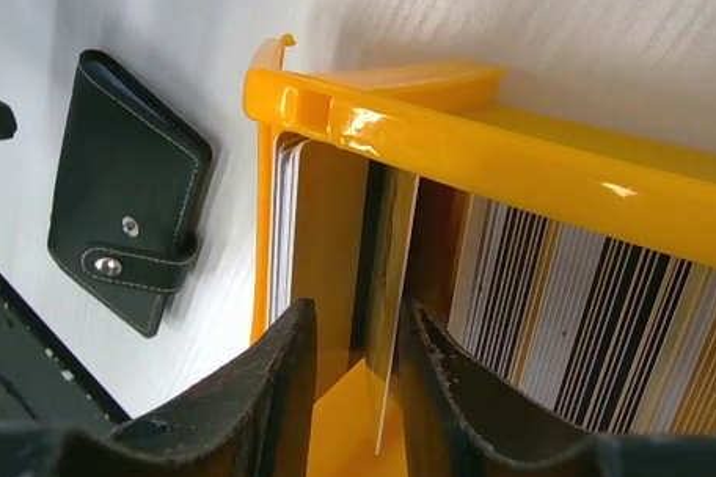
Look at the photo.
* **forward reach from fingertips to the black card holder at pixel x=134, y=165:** 9.6 centimeters
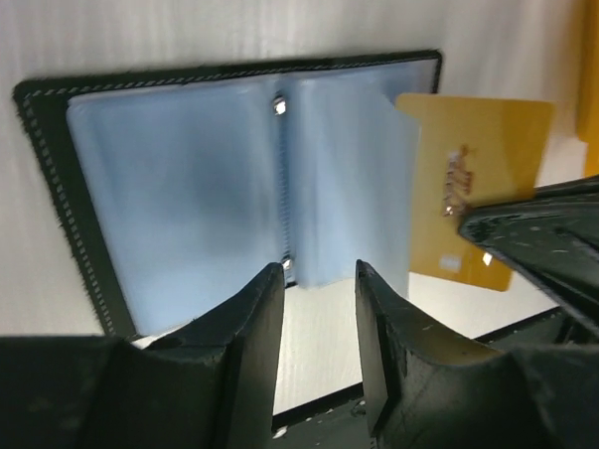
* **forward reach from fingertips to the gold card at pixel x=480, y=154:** 3.2 centimeters
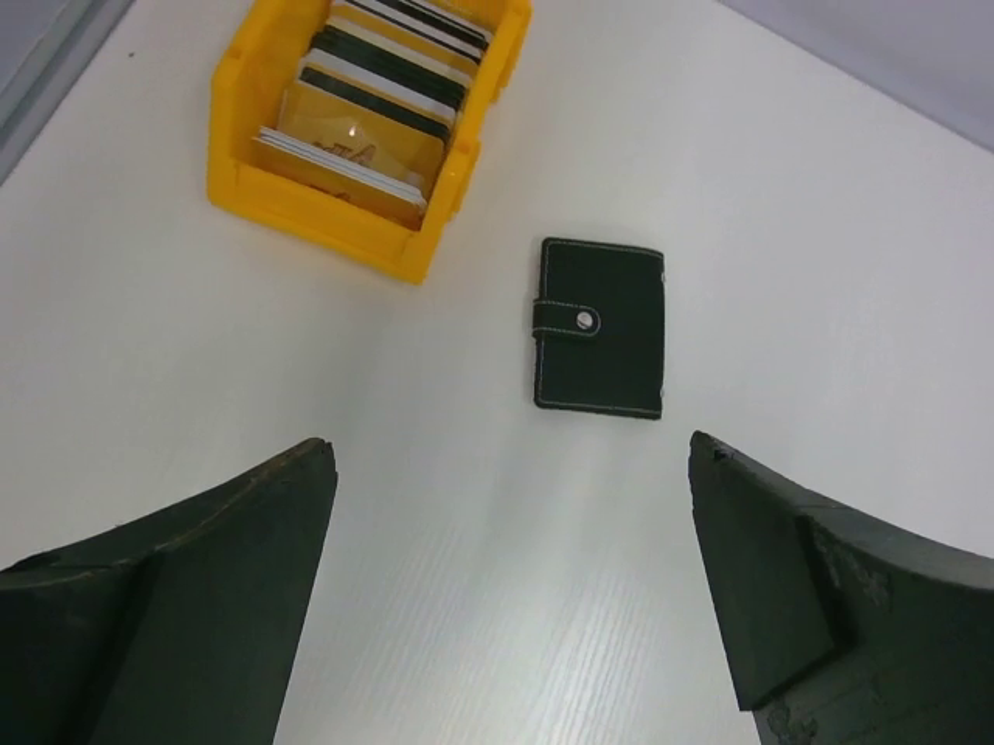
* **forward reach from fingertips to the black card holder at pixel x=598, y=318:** 17.4 centimeters
